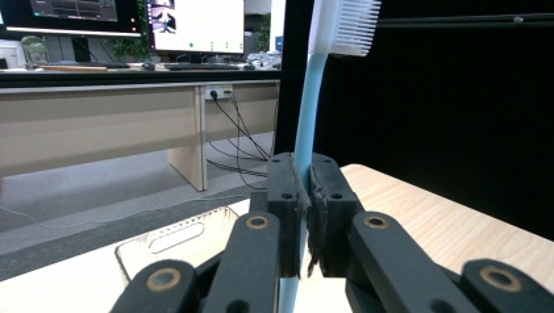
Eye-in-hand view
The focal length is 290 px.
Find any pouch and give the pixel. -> pouch not found
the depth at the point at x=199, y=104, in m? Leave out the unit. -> 1.57
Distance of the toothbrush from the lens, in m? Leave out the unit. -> 0.09
